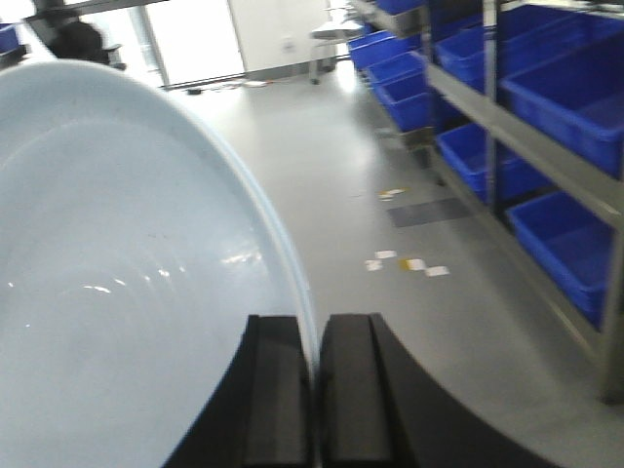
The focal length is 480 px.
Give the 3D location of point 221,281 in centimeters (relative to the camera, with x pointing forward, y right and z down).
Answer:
(15.4, -2.8, 2.0)

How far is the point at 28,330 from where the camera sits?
16.9cm

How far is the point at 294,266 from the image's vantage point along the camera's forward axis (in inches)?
4.74

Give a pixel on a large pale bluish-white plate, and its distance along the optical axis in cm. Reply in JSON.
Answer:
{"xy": [117, 293], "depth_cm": 16.5}

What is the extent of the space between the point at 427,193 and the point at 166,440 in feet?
7.072

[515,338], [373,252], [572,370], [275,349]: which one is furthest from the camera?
[373,252]

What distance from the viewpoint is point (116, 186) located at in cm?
16.4

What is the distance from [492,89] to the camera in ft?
4.794

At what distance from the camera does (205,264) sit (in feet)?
0.512

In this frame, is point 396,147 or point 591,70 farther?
point 396,147

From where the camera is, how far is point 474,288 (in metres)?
1.613

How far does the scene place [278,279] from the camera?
14.2 cm

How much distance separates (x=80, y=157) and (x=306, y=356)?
11.4cm

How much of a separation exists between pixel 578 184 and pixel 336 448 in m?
1.191

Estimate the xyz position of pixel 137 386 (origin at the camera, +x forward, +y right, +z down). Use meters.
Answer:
(0.160, -0.057, 0.056)

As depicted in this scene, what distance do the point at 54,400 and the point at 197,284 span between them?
0.065m

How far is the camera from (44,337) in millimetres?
168

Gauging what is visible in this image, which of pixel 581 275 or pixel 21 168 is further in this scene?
pixel 581 275
